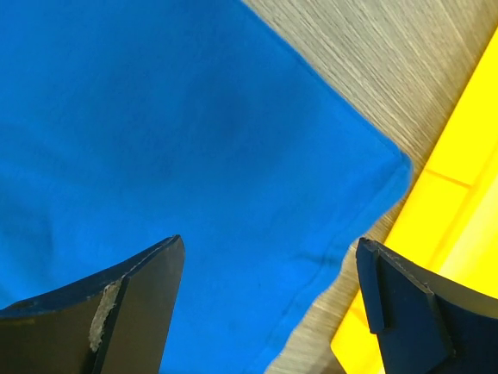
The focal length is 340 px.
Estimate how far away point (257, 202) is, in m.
0.210
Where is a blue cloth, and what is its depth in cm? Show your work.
Pixel: (161, 118)
Edge pixels: (72, 280), (258, 19)
Span in the image = √((258 − 72)² + (280 − 19)²) = 320 px
Actual span ≈ 16.7 cm
Depth = focal length × actual span ÷ span in the image = 340 × 16.7 ÷ 320 = 17.7 cm
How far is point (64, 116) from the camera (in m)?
0.150
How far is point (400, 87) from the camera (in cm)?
22.4
